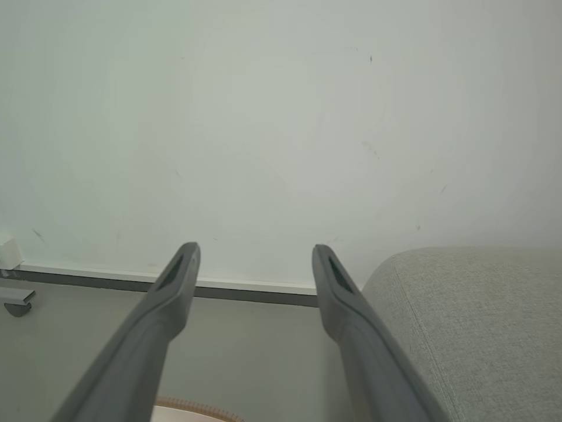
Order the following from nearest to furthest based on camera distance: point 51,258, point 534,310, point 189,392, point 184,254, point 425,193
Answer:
1. point 184,254
2. point 534,310
3. point 189,392
4. point 425,193
5. point 51,258

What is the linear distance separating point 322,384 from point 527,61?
0.710 m

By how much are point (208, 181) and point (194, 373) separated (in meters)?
0.435

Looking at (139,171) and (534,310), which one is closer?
(534,310)

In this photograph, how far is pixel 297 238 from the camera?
70.9 cm

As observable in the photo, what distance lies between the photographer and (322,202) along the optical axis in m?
0.665

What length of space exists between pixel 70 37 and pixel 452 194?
85.7 cm

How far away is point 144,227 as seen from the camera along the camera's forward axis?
736 mm

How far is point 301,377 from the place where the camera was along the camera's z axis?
593 millimetres

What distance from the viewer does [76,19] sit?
551 millimetres

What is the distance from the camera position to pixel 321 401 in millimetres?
545

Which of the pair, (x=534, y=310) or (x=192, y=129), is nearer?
(x=534, y=310)

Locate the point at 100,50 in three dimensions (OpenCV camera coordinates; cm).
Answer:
(-36.6, -32.7, 57.2)

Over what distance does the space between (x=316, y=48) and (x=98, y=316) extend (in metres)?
0.837

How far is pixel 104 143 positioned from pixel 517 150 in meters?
0.876

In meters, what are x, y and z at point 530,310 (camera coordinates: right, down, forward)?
(0.254, 0.101, 0.293)

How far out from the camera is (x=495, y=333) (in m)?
0.277

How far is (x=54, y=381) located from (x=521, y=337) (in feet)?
2.682

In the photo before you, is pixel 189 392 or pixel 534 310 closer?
pixel 534 310

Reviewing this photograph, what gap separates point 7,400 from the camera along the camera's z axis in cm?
50.3

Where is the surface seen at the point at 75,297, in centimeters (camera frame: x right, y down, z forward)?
(-62.1, 26.0, 79.6)

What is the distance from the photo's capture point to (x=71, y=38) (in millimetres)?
567

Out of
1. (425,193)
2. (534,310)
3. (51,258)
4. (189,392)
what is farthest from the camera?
(51,258)
